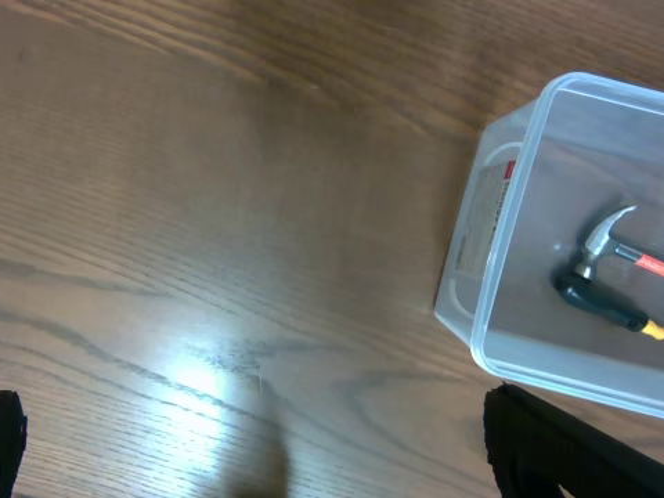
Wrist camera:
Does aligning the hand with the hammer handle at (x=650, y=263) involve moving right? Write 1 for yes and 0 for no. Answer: 1
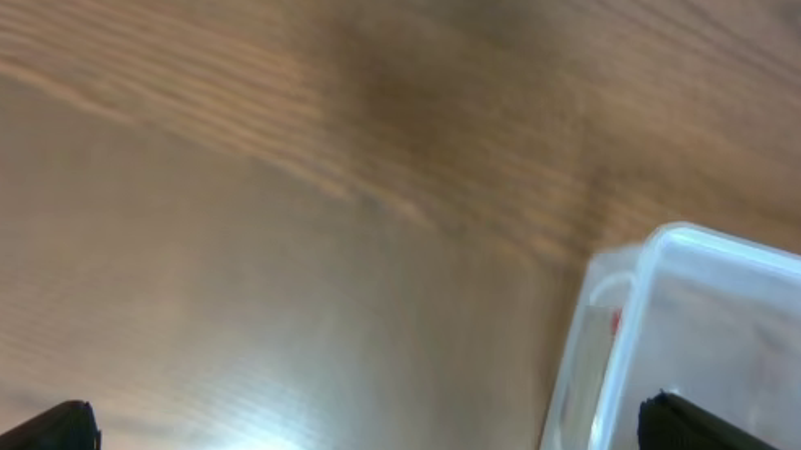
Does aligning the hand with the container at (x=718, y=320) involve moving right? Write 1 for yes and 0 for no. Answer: 1
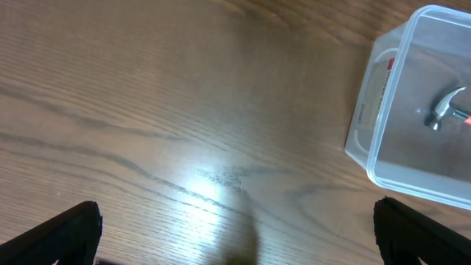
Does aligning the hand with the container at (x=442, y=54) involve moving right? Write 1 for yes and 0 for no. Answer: 1
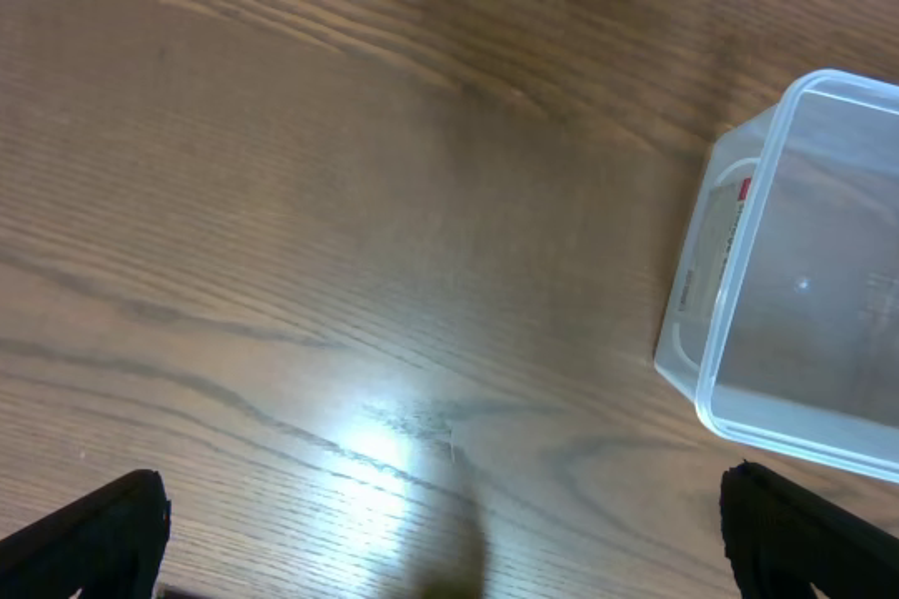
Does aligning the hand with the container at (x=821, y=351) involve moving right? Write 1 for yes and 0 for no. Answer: 1
